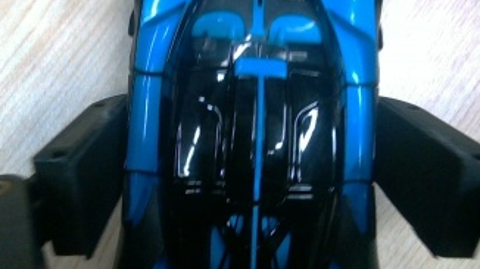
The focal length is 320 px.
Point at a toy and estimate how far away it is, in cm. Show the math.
Location: (270, 71)
Edges: (133, 101), (376, 105)
Apparent size = sqrt((376 - 133)^2 + (105 - 101)^2) = 243 px
Actual size ≈ 5.6 cm
Depth = focal length * actual size / apparent size = 320 * 5.6 / 243 = 7.4 cm
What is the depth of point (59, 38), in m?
0.108
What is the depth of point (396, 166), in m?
0.078
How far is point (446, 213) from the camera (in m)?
0.064
